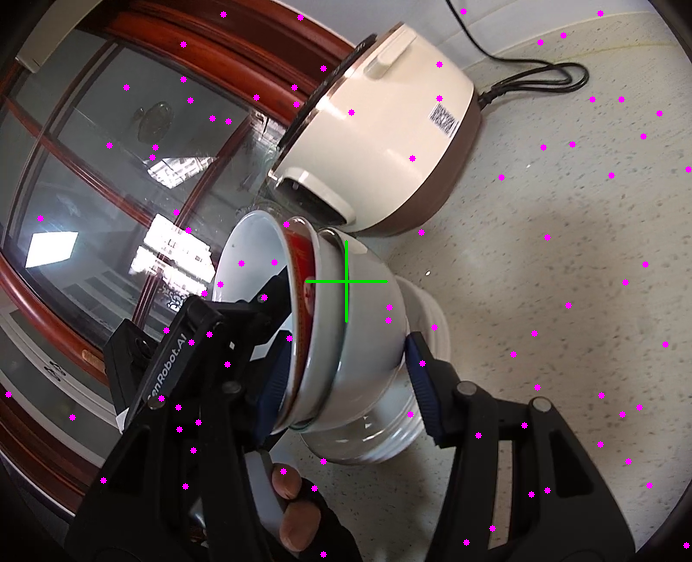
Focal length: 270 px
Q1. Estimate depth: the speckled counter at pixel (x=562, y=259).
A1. It's roughly 129 mm from the lens.

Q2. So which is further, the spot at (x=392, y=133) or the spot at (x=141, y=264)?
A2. I think the spot at (x=141, y=264).

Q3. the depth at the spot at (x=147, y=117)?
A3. Depth: 362 mm.

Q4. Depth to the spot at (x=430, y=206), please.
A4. Approximately 258 mm.

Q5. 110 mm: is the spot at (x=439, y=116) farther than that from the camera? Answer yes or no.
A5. yes

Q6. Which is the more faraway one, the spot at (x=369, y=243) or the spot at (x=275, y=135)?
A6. the spot at (x=275, y=135)

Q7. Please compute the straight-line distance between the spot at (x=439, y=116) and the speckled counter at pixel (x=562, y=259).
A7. Approximately 172 mm.

